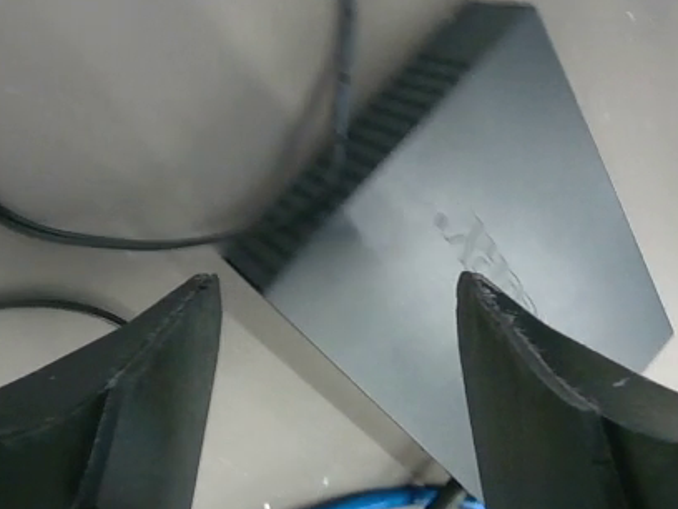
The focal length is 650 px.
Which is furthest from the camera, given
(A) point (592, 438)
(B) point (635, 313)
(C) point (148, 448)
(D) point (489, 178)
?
(B) point (635, 313)

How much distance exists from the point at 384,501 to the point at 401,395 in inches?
2.54

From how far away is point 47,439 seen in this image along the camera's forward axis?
2.57 inches

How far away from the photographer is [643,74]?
228 mm

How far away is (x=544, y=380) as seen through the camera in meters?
0.088

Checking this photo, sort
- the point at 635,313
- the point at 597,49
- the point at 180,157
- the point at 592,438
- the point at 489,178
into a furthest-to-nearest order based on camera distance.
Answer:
1. the point at 635,313
2. the point at 597,49
3. the point at 489,178
4. the point at 180,157
5. the point at 592,438

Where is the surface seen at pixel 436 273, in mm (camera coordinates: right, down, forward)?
(26, 5, 176)

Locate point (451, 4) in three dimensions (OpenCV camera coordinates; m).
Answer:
(0.031, -0.069, 0.173)

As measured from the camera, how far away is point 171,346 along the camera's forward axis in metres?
0.109

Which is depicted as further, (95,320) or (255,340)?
(255,340)

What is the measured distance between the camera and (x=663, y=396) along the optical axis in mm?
82

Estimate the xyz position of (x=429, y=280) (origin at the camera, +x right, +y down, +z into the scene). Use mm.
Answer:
(24, 7, 175)

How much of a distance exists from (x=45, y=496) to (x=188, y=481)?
0.061 meters

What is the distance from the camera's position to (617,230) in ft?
0.701

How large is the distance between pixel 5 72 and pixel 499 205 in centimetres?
12.4

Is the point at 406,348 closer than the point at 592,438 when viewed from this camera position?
No

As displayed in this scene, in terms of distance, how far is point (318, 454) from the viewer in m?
0.211

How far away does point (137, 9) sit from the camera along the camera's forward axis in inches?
5.20

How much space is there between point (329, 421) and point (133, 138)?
11.1 cm

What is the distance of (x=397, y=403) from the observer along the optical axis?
18.8cm

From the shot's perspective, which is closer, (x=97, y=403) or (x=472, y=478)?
(x=97, y=403)

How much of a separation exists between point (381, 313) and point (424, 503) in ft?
0.340
